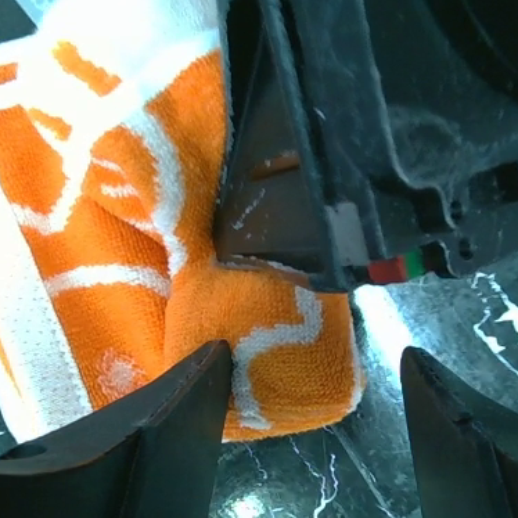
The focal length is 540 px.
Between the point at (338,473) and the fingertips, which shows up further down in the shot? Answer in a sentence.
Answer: In the shot, the point at (338,473) appears further down.
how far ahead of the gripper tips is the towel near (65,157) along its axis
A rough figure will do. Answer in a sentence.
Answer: Moving straight along its axis, the tool tip reaches the level of the towel after 4 cm.
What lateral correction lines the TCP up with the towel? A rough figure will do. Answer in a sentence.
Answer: The lateral move that lines the hand up with the towel is 7 cm to the left.
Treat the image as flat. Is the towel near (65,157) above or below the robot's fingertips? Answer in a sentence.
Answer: In the image, the towel near (65,157) is above the robot's fingertips.
